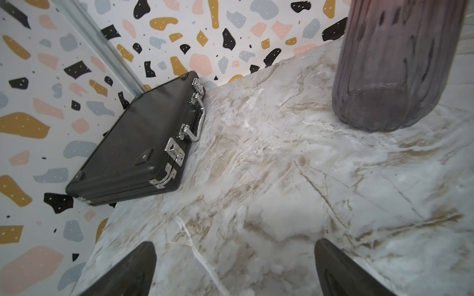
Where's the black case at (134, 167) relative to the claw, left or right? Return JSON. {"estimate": "left"}
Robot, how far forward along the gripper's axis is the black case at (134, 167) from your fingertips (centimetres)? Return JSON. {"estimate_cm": 14.7}
